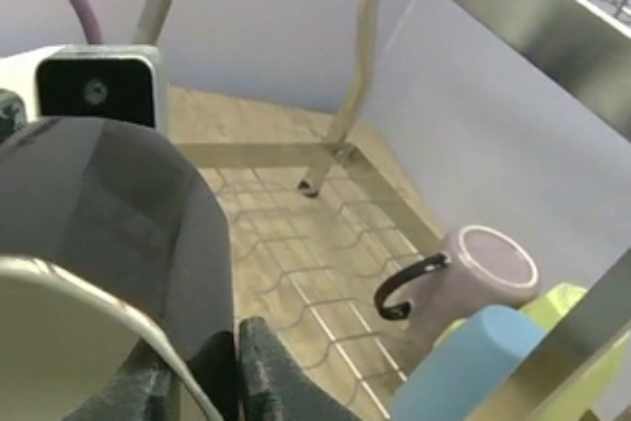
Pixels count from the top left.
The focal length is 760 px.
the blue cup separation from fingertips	378 mm.
